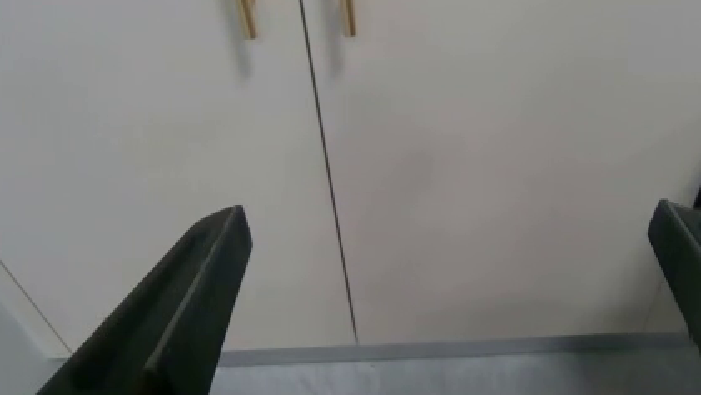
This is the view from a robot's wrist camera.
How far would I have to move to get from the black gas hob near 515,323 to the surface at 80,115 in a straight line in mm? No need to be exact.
No black gas hob in this image
How far apart are the surface at 245,379 and the surface at 630,227 in real space, point to point in mm? No need to be exact.
637 mm
Estimate depth: the cabinet doors near 515,137. Measure in mm. No need to be exact.
547 mm
